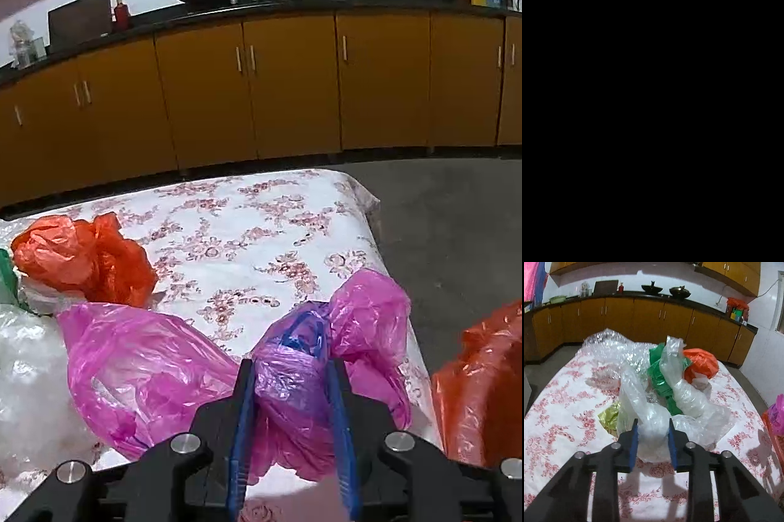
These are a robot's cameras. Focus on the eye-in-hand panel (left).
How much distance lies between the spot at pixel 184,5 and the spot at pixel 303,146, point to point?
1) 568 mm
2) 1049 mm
2
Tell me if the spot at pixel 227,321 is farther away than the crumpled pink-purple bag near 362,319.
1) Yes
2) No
1
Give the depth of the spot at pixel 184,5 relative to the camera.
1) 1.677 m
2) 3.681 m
1
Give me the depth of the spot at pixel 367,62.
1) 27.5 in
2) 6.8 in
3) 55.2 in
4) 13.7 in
3
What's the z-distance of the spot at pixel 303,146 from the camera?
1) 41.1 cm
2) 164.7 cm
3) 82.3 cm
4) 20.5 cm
2
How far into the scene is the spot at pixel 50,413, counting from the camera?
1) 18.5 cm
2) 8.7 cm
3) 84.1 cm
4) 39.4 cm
1
